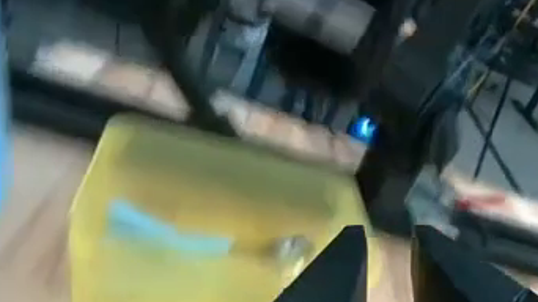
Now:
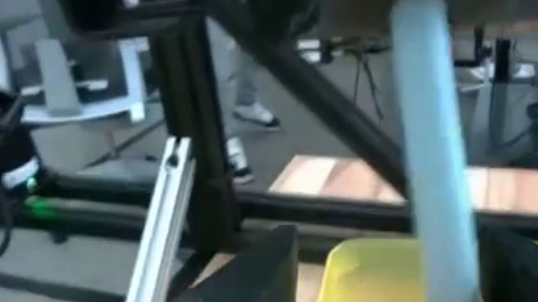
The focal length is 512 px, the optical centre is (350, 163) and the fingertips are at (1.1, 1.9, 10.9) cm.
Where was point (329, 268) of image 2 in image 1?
[104, 140]
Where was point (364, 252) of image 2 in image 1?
[136, 135]
